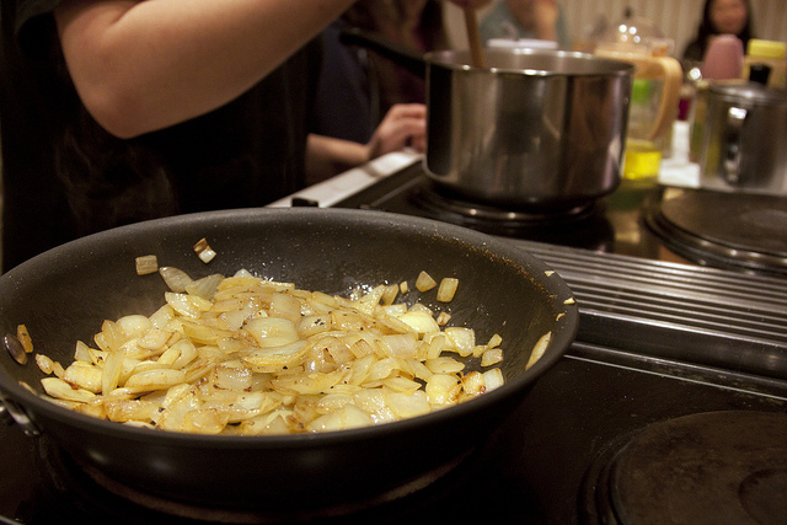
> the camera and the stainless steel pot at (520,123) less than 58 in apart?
yes
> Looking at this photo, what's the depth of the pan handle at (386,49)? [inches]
44
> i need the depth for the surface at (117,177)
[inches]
40
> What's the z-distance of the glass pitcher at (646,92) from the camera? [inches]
47
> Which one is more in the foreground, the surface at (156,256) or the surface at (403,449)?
surface at (403,449)
